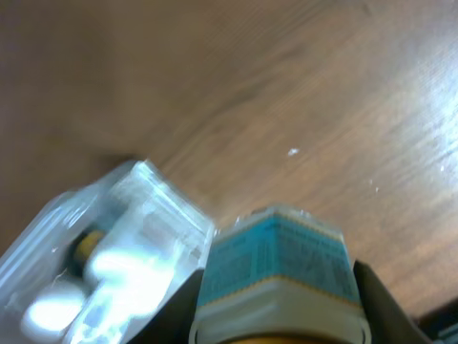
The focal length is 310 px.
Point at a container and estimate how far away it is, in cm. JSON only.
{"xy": [279, 291], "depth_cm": 6.1}
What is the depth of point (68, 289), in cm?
21.9
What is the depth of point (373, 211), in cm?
29.7
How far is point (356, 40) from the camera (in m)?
0.235
